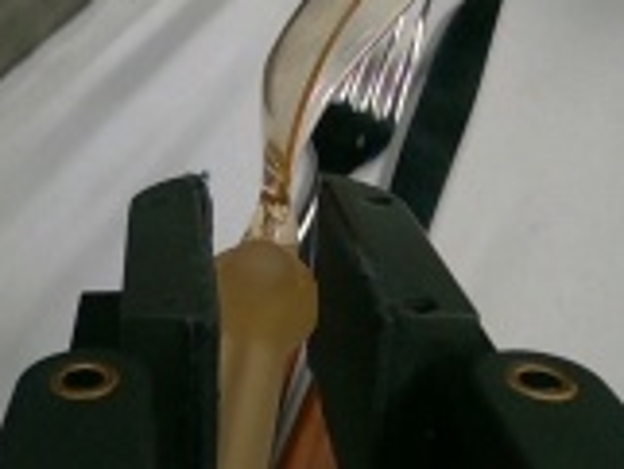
**Question:** Measure how far the surface at (428, 56) and the surface at (32, 156) are from each other.
**Answer:** Between the surface at (428, 56) and the surface at (32, 156), the distance is 4.7 in.

**Question:** Tell me how far into the scene the surface at (36, 323) sits, measured from the camera.
**Answer:** The surface at (36, 323) has a depth from the camera of 7.0 in.

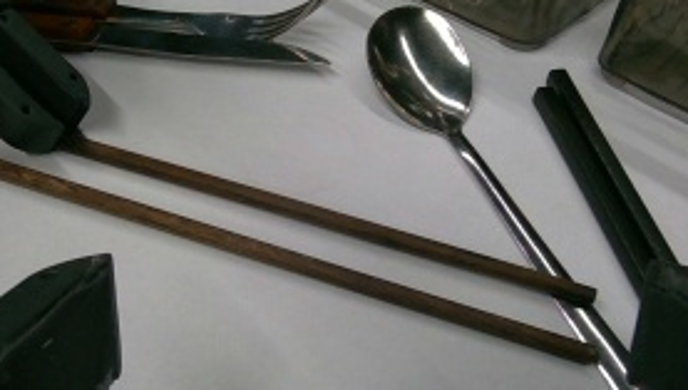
**Question:** Measure how far the surface at (204, 376) and the long-handled steel spoon at (418, 63) are from each other.
**Answer:** Between the surface at (204, 376) and the long-handled steel spoon at (418, 63), the distance is 4.9 in.

**Question:** Tell me how far into the scene the long-handled steel spoon at (418, 63) sits, measured from the camera.
**Answer:** The long-handled steel spoon at (418, 63) has a depth from the camera of 7.6 in.

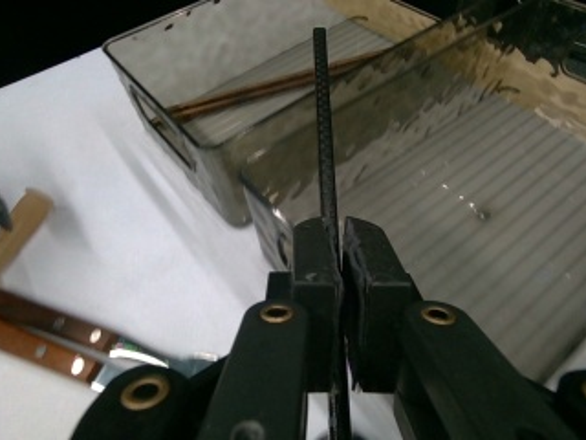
**Question:** Measure how far the white table at (134, 239) and the surface at (21, 110) are from each other.
**Answer:** Between the white table at (134, 239) and the surface at (21, 110), the distance is 8.6 in.

**Question:** Tell me how far into the scene the surface at (147, 65) sits, measured from the camera.
**Answer:** The surface at (147, 65) has a depth from the camera of 12.5 in.

